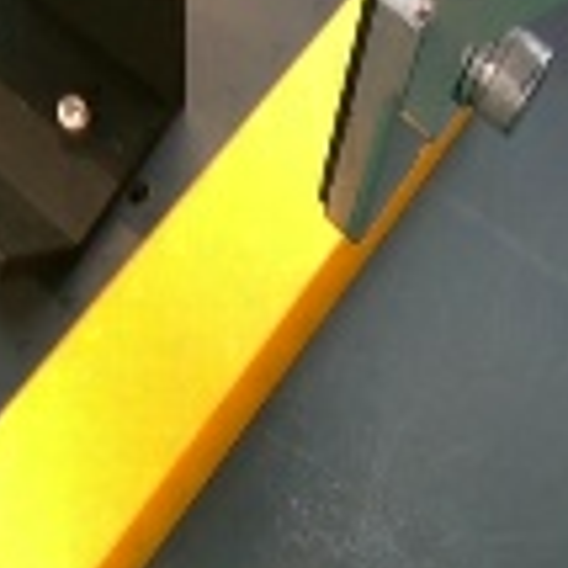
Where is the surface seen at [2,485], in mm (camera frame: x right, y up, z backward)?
(-66, -36, -190)

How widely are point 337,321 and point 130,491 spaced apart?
0.279 ft

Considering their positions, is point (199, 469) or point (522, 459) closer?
point (199, 469)

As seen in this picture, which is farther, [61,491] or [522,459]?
[522,459]

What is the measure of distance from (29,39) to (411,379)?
0.492 feet

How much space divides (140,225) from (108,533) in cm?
9.1

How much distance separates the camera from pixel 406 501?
23.9 cm

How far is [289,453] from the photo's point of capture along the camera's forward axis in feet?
0.788

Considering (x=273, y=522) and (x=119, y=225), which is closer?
(x=273, y=522)

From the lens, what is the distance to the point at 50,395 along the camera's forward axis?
199 mm

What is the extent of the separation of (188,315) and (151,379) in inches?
0.63

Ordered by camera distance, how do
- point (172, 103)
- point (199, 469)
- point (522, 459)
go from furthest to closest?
point (172, 103) → point (522, 459) → point (199, 469)

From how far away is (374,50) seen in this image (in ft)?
0.407

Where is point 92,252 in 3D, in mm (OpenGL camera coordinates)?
(-60, 7, -256)

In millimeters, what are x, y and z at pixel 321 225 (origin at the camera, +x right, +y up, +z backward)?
(9, 12, -224)

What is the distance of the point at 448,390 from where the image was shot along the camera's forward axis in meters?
0.252

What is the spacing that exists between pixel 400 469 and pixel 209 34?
0.419 feet

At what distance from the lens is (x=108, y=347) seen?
8.08 inches

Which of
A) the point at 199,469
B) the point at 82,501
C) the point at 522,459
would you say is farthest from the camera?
the point at 522,459

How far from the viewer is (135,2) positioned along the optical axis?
247 mm

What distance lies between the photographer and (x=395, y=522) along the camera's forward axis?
0.777ft

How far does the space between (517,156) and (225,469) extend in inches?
4.86

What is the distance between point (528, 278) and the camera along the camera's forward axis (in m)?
0.267
